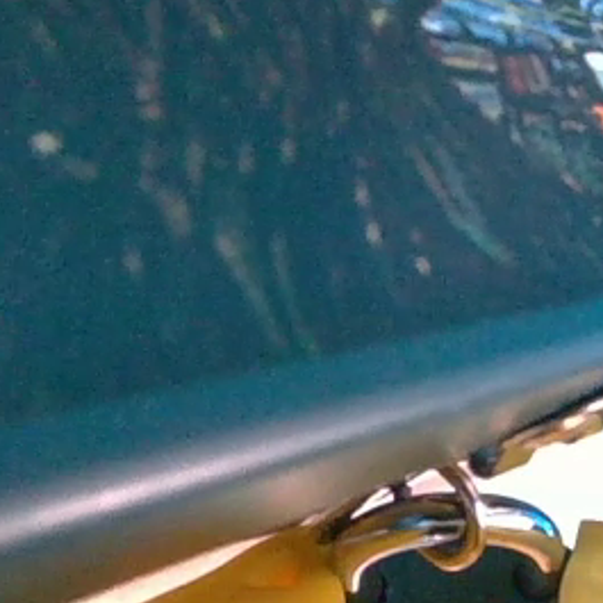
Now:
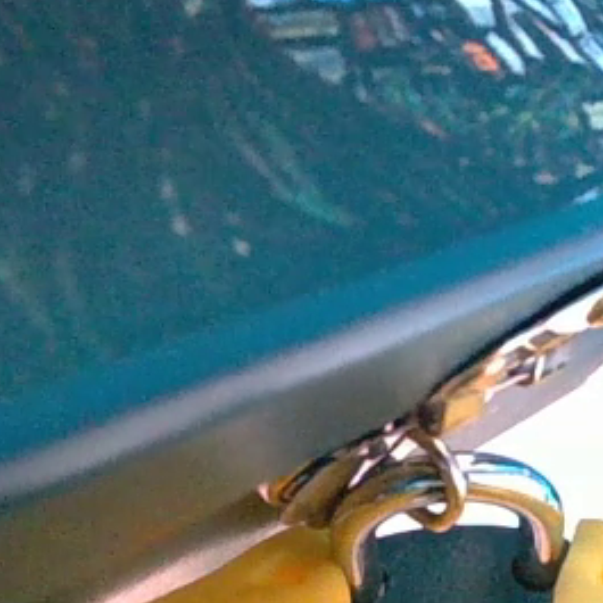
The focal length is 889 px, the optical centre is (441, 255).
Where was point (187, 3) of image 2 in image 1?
moved
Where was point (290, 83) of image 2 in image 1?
moved
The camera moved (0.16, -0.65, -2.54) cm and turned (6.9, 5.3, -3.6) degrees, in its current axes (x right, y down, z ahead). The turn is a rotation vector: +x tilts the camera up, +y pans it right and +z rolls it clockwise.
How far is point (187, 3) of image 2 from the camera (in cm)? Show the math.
Match in image 1: it moved, so can't triangulate
Depth ~ 5.3 cm
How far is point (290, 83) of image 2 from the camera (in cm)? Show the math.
Match in image 1: it moved, so can't triangulate
Depth ~ 5.4 cm
